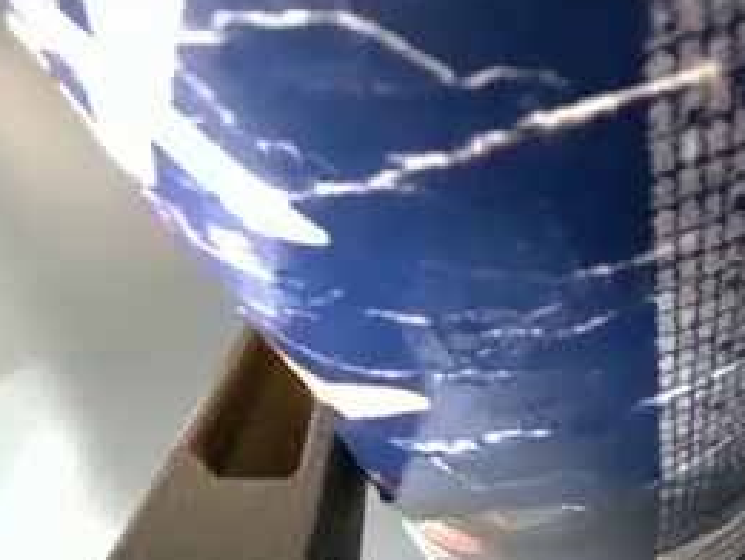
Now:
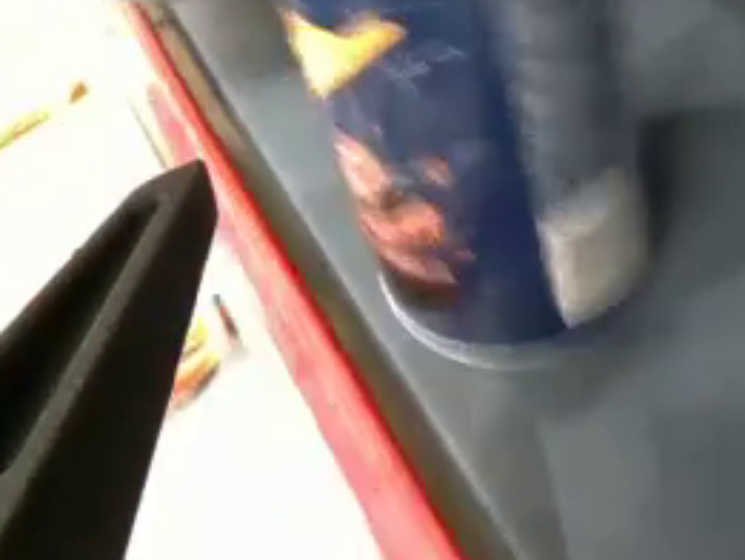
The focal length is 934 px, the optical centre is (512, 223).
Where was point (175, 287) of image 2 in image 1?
on the gripper
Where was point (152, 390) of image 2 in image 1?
on the gripper
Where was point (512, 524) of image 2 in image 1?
out of view
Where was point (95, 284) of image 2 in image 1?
on the gripper
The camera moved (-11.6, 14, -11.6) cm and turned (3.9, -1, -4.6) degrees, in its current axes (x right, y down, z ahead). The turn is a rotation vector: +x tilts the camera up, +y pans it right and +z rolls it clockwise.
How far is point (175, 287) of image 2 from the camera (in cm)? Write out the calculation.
Match in image 1: it moves with the camera, so can't triangulate
Depth by eye ~ 10.7 cm
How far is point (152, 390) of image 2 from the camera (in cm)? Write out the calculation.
Match in image 1: it moves with the camera, so can't triangulate
Depth by eye ~ 10.1 cm
